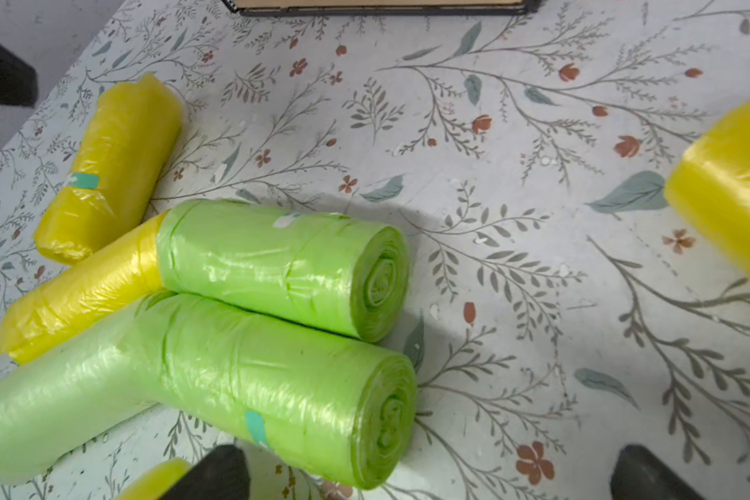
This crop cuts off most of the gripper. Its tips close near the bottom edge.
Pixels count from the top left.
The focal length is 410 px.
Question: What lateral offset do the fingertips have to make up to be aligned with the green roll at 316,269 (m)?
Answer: Left by 0.049 m.

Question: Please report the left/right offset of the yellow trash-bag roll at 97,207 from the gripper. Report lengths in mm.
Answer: Left by 229 mm.

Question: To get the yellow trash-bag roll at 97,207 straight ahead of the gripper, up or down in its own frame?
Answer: Down.

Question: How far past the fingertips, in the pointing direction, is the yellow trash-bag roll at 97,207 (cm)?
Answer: About 19.7 cm.

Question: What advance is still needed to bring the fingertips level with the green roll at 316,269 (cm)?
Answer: About 8.8 cm.

